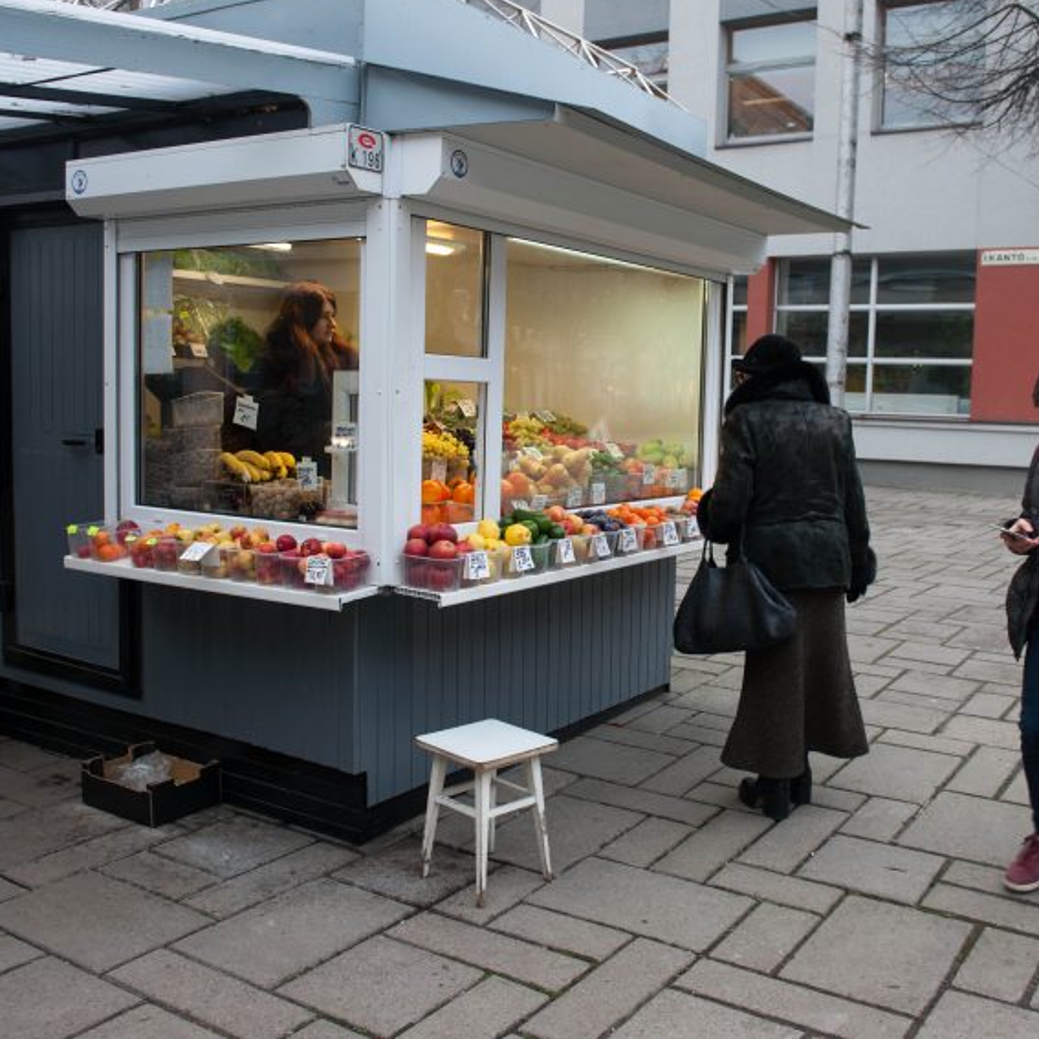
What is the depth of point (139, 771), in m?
4.43
